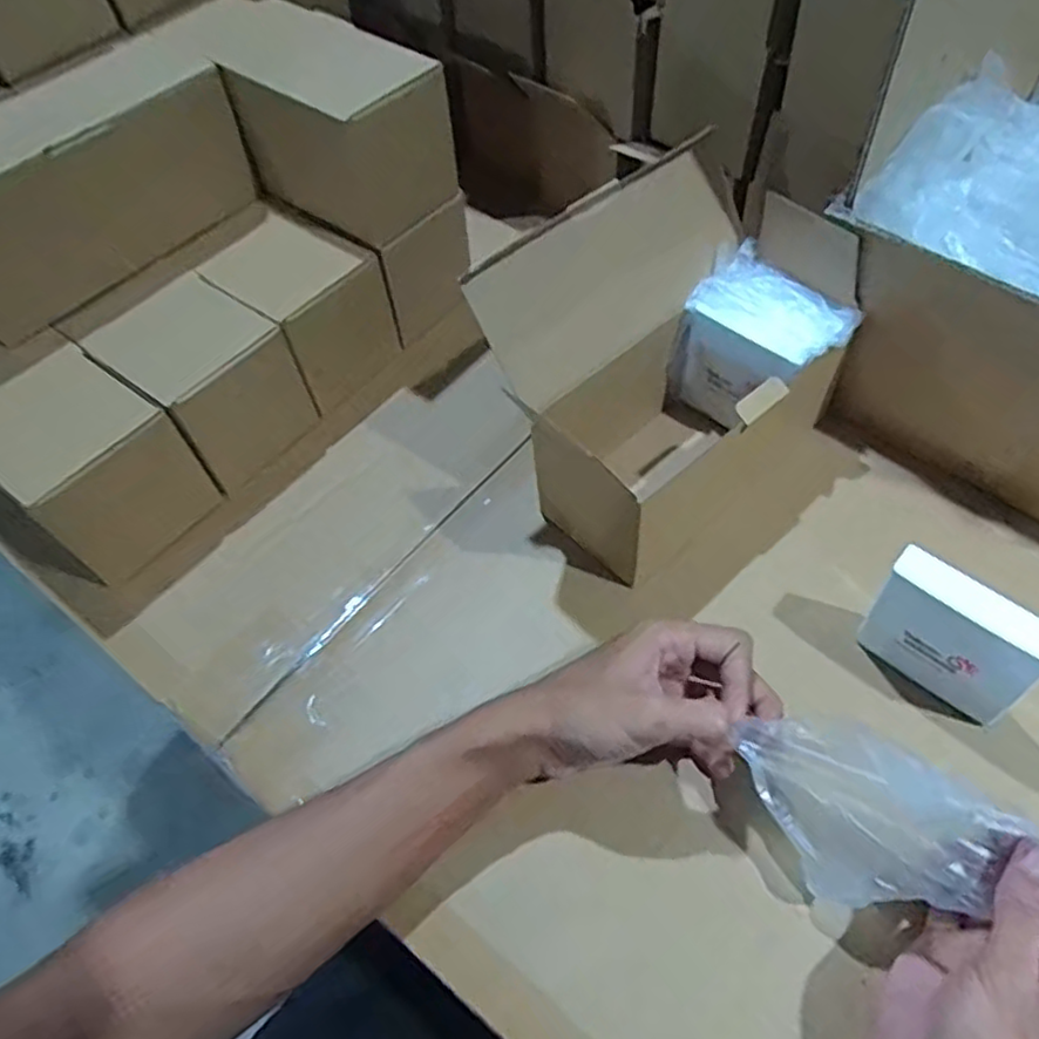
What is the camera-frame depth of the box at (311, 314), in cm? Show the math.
Edges: (250, 227), (379, 372)
True size across the line of sight ≈ 14.9 cm
Size in the image = √((379 - 250)² + (372 - 227)²) = 194 px
Focal length ≈ 760 px
Distance from the camera = focal length · true size / size in the image = 760 · 14.9 / 194 = 58.4 cm
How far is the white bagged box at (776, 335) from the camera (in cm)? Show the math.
Edges: (794, 278), (702, 416)
True size across the line of sight ≈ 11.5 cm
Size in the image = √((794 - 702)² + (416 - 278)²) = 166 px
Distance from the camera = focal length · true size / size in the image = 760 · 11.5 / 166 = 52.7 cm
